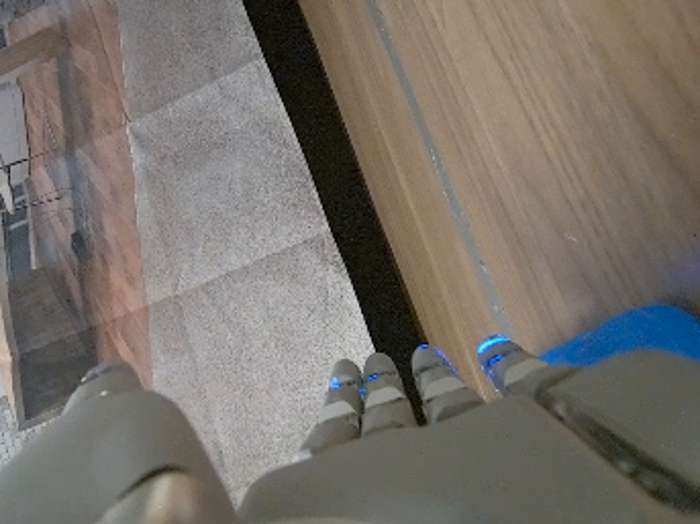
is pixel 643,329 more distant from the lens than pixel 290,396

no

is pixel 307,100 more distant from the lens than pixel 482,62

yes

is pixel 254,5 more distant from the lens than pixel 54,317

yes

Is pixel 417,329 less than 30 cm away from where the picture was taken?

no

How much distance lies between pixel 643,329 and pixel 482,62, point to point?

13.3 cm

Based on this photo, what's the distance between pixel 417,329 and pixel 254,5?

46.5 cm

